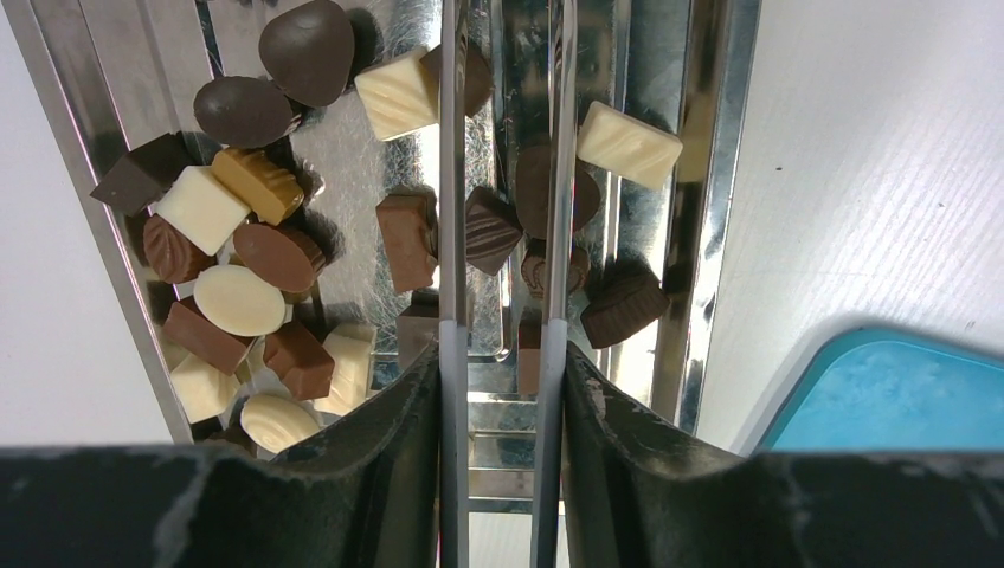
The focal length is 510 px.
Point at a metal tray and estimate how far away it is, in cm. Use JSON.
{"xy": [123, 56], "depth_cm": 19.1}
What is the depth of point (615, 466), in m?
0.070
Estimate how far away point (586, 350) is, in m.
0.229
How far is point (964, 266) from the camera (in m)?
0.203
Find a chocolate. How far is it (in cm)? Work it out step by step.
Pixel: (308, 38)
Edge pixels: (271, 76), (353, 35)
Apparent size = sqrt((353 - 271)**2 + (76 - 35)**2) = 92 px
Actual size ~ 3.2 cm
Distance = focal length * actual size / apparent size = 510 * 3.2 / 92 = 17.7 cm
